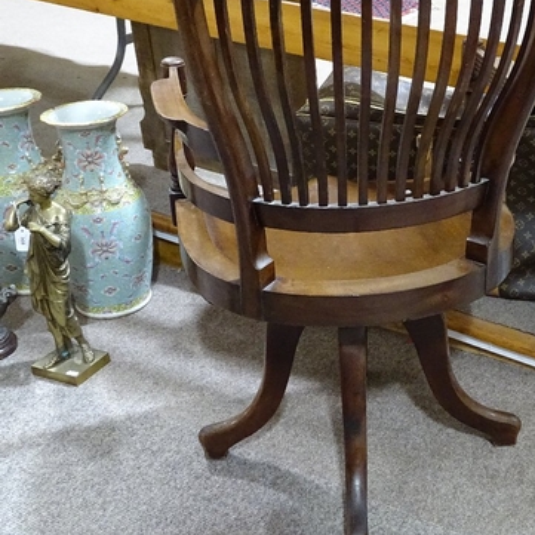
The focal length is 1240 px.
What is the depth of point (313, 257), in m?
1.826
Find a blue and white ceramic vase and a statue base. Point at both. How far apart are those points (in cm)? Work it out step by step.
Blue and white ceramic vase: at (102, 211), depth ≈ 232.5 cm
Statue base: at (71, 368), depth ≈ 224.6 cm
Gap in the image plane ≈ 28.6 cm
Depth gap = 232.5 − 224.6 = 7.9 cm
Distance = √(gap in the image plane² + depth gap²) = √(28.6² + 7.9²) = 29.7 cm
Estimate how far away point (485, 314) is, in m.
2.369
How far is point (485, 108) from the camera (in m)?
1.654
